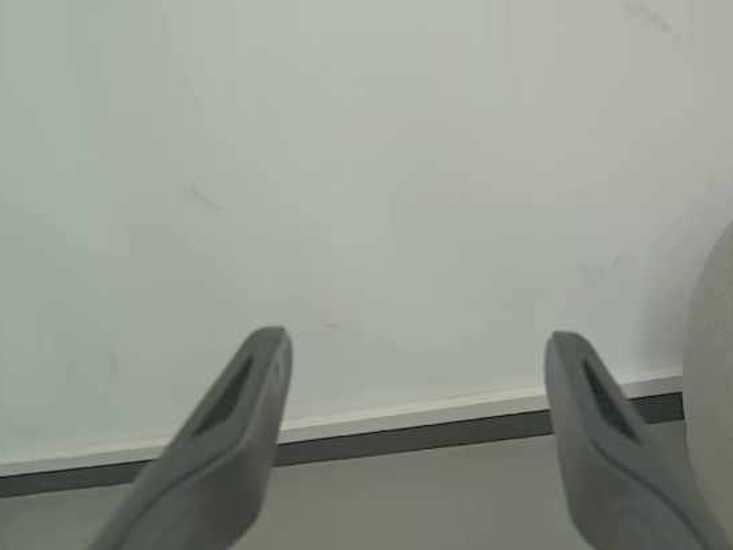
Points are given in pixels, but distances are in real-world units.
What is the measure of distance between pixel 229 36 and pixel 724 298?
43.8 cm

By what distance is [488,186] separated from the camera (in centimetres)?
59.0

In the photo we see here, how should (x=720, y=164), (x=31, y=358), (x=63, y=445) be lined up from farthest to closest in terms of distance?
(x=63, y=445), (x=31, y=358), (x=720, y=164)

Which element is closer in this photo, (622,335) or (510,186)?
(510,186)

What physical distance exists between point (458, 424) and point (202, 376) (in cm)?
30.6

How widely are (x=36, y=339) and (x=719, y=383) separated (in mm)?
731

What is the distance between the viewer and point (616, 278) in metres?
0.62

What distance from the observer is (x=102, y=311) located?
750mm

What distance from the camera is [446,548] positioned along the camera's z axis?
0.65m

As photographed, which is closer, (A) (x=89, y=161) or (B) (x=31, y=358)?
(A) (x=89, y=161)

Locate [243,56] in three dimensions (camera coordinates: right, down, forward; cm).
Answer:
(-10.4, -18.6, 57.0)

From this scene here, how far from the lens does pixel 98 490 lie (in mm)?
911

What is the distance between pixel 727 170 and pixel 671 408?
27.1 cm

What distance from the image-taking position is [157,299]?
0.73 meters

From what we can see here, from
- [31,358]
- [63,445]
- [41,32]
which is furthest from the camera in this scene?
[63,445]

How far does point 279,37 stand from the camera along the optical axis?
55.6 centimetres

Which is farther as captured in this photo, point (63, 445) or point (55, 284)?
point (63, 445)

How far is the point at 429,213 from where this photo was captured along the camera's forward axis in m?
0.61

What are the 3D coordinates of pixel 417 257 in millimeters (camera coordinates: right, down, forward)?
(50, -18, 642)

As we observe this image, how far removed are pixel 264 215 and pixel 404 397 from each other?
0.26m

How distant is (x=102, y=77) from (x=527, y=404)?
0.53 metres

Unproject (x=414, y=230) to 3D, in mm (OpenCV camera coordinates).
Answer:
(46, -44, 627)

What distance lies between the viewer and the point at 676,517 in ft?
0.23
